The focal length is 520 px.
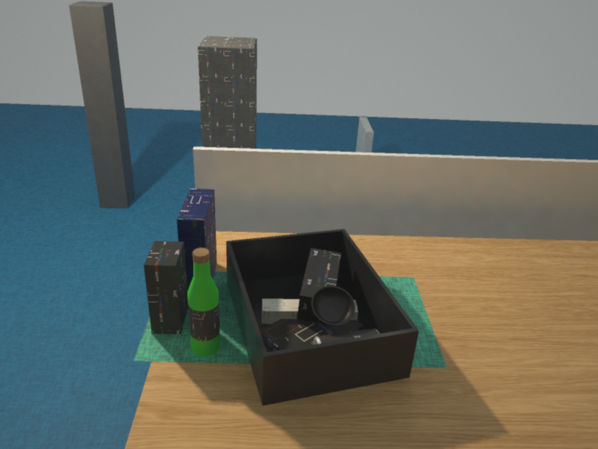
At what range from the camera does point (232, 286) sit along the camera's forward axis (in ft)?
3.90

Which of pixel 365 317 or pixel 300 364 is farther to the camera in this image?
pixel 365 317

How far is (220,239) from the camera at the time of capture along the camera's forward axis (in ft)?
4.83

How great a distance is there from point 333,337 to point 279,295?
0.25 metres

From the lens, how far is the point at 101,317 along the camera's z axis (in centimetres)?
250.6

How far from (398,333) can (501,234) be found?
3.038ft

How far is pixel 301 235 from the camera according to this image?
1273 millimetres

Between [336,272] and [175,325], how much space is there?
0.37 m

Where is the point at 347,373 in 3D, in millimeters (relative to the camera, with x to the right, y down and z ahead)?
(92, 279, 977)

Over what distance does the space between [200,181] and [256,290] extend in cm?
49.9

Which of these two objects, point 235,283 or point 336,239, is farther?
point 336,239

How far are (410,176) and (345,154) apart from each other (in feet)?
0.72

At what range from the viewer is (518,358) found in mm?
1099

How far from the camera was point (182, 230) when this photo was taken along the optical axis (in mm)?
1132

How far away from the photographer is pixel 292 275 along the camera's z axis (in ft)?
4.34

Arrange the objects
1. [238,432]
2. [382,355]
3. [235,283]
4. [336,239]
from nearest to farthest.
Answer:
[238,432] < [382,355] < [235,283] < [336,239]

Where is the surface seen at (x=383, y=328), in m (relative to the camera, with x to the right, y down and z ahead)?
(0.182, 0.223, 1.112)

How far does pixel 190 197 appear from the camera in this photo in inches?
47.90

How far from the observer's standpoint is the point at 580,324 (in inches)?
47.59

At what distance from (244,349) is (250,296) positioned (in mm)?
180

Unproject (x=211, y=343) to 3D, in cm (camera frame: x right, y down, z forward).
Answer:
(-17.7, 23.9, 104.9)

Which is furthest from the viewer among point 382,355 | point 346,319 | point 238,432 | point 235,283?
point 235,283
